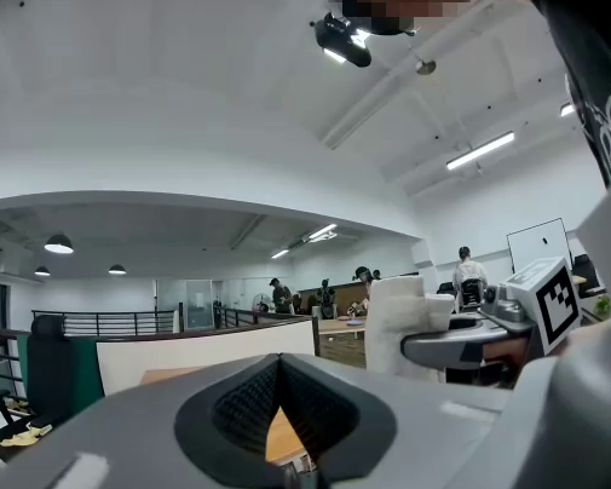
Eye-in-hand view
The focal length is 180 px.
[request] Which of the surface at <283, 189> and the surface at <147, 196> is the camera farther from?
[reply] The surface at <283, 189> is the more distant one.
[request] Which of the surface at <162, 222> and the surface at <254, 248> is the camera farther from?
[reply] The surface at <254, 248> is the more distant one.
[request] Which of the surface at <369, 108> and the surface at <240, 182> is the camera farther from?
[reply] The surface at <369, 108> is the more distant one.
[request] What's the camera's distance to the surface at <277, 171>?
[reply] The depth is 2.04 metres.
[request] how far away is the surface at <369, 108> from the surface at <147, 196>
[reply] Roughly 2.91 metres.
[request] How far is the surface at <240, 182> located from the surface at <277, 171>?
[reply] The distance is about 0.51 metres.
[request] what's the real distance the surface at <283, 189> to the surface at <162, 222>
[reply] 3.78 metres
